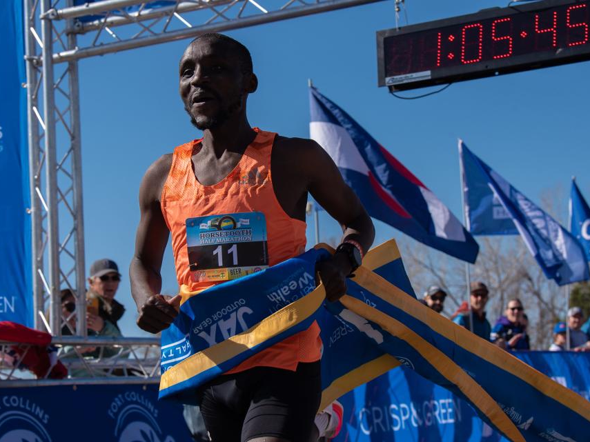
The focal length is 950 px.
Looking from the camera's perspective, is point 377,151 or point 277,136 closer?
point 277,136

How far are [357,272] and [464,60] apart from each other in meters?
5.39

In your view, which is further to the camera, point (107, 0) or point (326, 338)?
point (107, 0)

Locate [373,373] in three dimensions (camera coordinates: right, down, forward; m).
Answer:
(0.38, 0.74, 4.61)

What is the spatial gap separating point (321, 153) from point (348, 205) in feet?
0.78

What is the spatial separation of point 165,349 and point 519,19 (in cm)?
637

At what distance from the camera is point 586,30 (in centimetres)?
852

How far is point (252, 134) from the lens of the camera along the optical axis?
3.54m

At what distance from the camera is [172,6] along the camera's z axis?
9.37m

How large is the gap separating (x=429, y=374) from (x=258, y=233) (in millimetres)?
1690

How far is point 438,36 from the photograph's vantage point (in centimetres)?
915

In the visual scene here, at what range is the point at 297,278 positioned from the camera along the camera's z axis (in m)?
3.29

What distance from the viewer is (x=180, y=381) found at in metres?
3.33

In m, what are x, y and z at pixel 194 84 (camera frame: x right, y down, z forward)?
(-0.35, -0.48, 3.35)

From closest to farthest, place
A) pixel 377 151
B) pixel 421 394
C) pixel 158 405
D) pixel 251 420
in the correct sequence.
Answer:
1. pixel 251 420
2. pixel 158 405
3. pixel 421 394
4. pixel 377 151

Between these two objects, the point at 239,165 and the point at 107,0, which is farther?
the point at 107,0

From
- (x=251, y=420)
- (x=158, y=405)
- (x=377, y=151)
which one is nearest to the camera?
(x=251, y=420)

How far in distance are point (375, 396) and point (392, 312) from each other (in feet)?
12.3

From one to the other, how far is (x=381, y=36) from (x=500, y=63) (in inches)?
47.5

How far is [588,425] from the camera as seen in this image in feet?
16.4

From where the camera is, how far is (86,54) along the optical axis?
948 cm

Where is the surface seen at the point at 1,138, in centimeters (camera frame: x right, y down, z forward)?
(-280, -79, 912)

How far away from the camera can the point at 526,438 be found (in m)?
4.91
